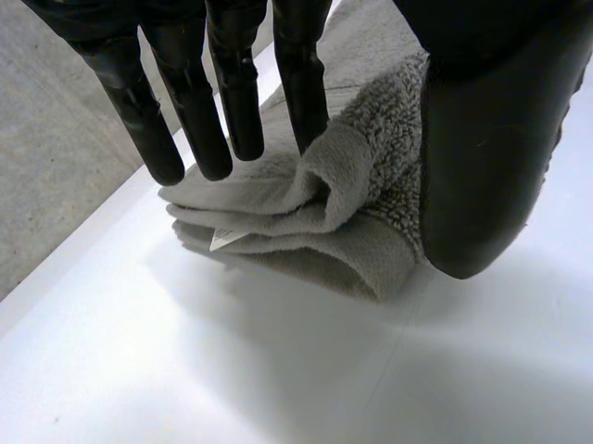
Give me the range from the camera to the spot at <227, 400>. About 24.1 centimetres.
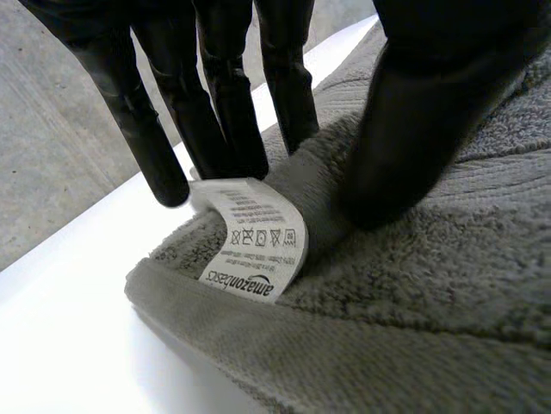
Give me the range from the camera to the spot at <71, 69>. About 45.2 centimetres.
